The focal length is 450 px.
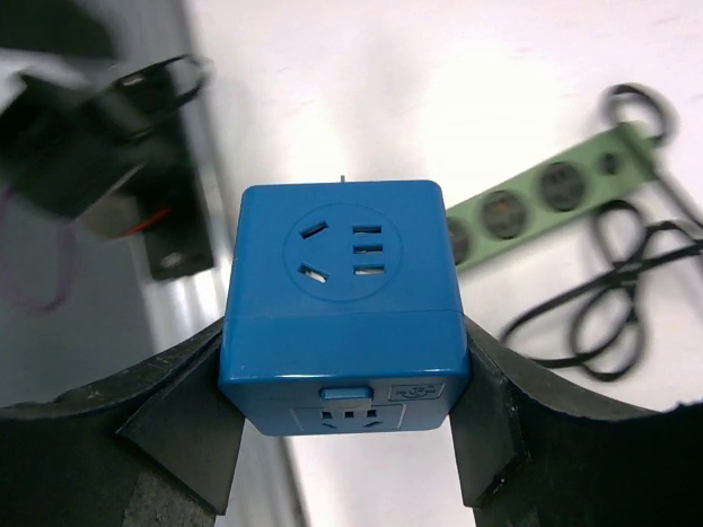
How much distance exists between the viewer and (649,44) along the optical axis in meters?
0.327

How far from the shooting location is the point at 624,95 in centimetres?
32.9

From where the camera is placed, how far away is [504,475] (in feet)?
0.259

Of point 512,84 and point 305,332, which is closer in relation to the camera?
point 305,332

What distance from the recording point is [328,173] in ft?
1.265

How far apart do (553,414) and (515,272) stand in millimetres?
303

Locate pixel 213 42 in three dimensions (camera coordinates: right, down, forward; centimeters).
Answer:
(-13.0, -20.9, 41.7)

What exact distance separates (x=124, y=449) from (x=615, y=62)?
40.1cm

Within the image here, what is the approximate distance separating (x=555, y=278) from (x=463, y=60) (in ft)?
0.631

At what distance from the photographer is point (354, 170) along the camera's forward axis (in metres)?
0.380

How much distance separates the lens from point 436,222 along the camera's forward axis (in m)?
0.121

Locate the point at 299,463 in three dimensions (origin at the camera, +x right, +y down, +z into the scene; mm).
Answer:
(-45, 172, 383)

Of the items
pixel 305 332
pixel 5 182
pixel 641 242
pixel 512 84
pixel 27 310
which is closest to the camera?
pixel 305 332

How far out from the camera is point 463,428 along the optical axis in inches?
4.42

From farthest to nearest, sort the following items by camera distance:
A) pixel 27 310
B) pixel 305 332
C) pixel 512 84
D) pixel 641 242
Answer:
pixel 27 310, pixel 512 84, pixel 641 242, pixel 305 332

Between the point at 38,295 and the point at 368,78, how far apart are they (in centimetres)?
39.1

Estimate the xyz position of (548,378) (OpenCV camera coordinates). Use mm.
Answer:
(38, 22, 85)

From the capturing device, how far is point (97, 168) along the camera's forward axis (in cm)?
29.0

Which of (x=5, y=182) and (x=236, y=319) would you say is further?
(x=5, y=182)

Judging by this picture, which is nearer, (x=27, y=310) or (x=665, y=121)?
(x=665, y=121)

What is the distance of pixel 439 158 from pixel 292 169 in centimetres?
12.8

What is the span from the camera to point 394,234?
0.393 ft
